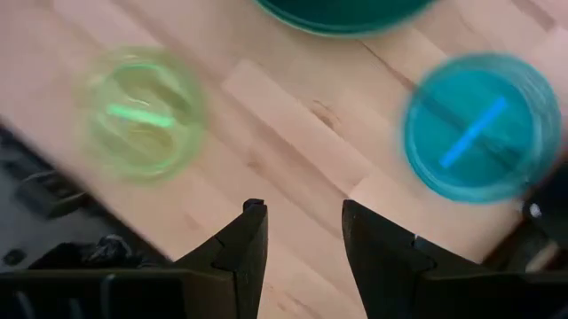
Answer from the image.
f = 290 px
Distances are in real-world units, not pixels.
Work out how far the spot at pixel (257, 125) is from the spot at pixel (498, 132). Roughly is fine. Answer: 27 centimeters
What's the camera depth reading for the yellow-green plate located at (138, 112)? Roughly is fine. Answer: 34 centimeters
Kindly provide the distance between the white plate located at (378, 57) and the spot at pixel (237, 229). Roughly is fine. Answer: Not visible
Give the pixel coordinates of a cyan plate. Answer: (480, 128)
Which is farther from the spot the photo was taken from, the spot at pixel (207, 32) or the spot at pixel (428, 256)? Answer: The spot at pixel (207, 32)
